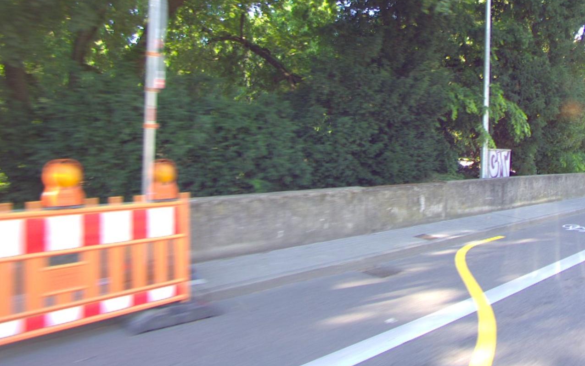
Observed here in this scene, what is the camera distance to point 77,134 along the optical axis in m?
6.24

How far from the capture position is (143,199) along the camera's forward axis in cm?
672

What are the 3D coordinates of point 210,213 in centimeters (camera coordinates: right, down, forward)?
(-103, 36, 588)

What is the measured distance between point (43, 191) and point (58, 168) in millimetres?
680

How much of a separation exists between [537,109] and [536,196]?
9.76 feet

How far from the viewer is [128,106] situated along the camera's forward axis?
21.3 ft

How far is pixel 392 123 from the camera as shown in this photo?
1066cm

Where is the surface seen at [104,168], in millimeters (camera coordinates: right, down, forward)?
(-2560, -193, 6445)

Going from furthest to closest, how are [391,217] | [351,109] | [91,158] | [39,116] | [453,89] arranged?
[453,89], [351,109], [391,217], [39,116], [91,158]

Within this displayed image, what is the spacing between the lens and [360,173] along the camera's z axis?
9.99 m

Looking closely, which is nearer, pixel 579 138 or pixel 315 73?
pixel 315 73

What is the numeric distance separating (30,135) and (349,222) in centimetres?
485

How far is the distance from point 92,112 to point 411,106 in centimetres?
694

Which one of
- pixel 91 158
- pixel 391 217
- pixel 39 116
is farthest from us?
pixel 391 217

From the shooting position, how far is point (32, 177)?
6.82m

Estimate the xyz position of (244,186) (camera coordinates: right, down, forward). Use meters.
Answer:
(-0.78, 0.06, 7.69)

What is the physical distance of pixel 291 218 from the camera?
673 cm

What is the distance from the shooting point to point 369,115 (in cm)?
976

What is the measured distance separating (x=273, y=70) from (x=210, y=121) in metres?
13.2

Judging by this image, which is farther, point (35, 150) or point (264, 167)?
point (264, 167)

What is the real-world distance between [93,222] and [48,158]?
3023 millimetres

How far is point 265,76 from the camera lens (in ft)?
65.6

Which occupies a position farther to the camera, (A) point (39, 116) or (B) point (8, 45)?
(A) point (39, 116)
